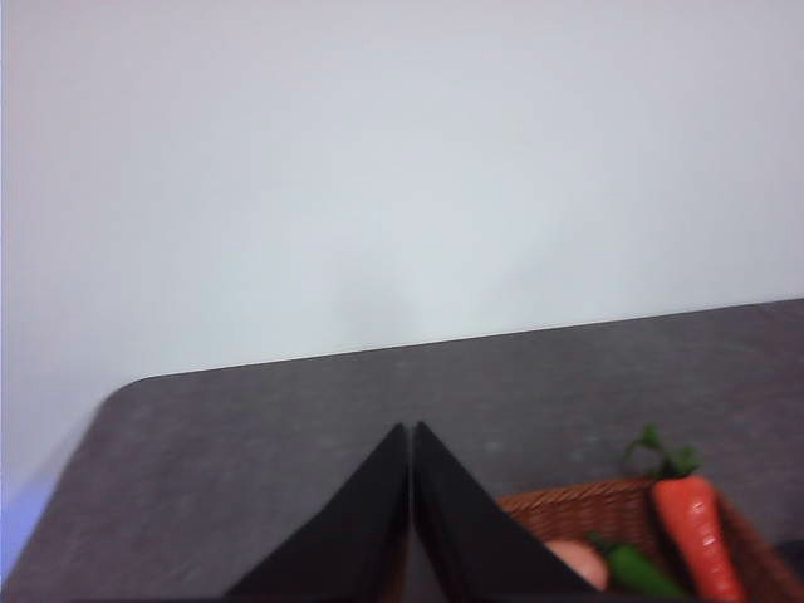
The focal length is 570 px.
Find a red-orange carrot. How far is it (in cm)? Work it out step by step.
Location: (685, 499)
Edges: (666, 528), (717, 503)
Size in pixels = sqrt((717 - 666)**2 + (528 - 503)**2) = 57 px
Actual size ~ 4.3 cm
Depth = focal length * actual size / size in pixels = 570 * 4.3 / 57 = 43.0 cm
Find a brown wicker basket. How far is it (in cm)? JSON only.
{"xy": [612, 508], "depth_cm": 46.0}
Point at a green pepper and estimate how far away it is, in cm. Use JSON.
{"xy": [632, 570], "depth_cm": 41.0}
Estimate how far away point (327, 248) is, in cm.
69.3
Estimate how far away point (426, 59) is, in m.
0.618
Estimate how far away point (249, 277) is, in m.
0.697
